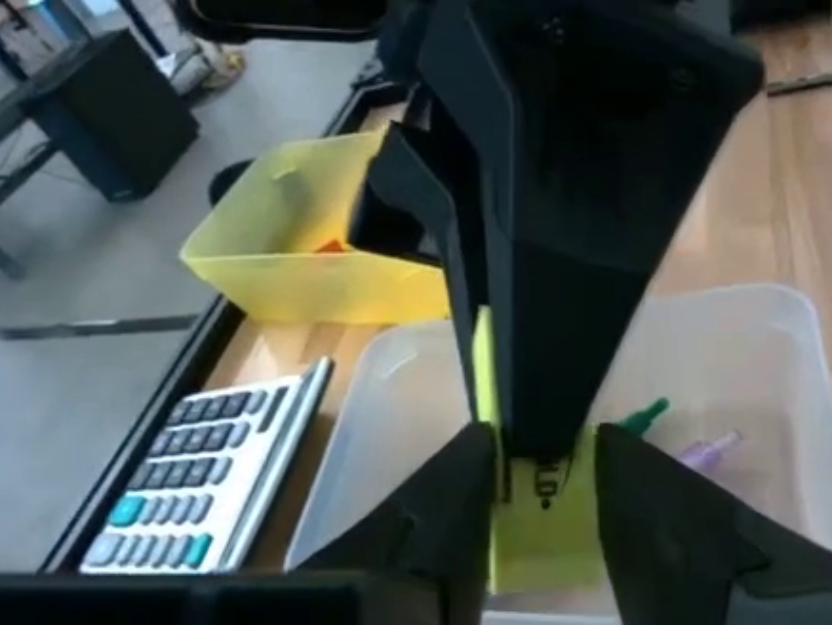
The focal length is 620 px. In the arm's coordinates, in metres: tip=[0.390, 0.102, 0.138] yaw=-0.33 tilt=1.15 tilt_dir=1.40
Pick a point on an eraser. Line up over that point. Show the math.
Eraser: at (543, 559)
Going straight down, the gripper lands at: (554, 456)
Error right in the image ≈ -0.005 m
Error up in the image ≈ -0.016 m
Image right, in the arm's axes = (cos(yaw), sin(yaw)) = (cos(-0.33), sin(-0.33)) = (0.946, -0.324)
Image up, in the arm's axes = (-sin(yaw), cos(yaw)) = (0.324, 0.946)
Move = error right * image right + error up * image up = -0.005 * (0.946, -0.324) + (-0.016) * (0.324, 0.946) = (-0.010, -0.014) m
Goal = tip + move = (0.390, 0.102) + (-0.010, -0.014) = (0.380, 0.088) m
Length of the move = sqrt((-0.010)^2 + (-0.014)^2) = 0.017 m
Lined up before the move (within 0.02 m)? 0.017 < 0.02, so yes
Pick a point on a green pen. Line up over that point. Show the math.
Green pen: at (648, 414)
Going straight down, the gripper lands at: (554, 456)
Error right in the image ≈ 0.010 m
Error up in the image ≈ 0.111 m
Image right, in the arm's axes = (cos(yaw), sin(yaw)) = (cos(-0.33), sin(-0.33)) = (0.946, -0.324)
Image up, in the arm's axes = (-sin(yaw), cos(yaw)) = (0.324, 0.946)
Move = error right * image right + error up * image up = 0.010 * (0.946, -0.324) + 0.111 * (0.324, 0.946) = (0.045, 0.102) m
Goal = tip + move = (0.390, 0.102) + (0.045, 0.102) = (0.435, 0.204) m
Length of the move = sqrt(0.045^2 + 0.102^2) = 0.111 m
Lined up before the move (within 0.02 m)? 0.111 >= 0.02, so no
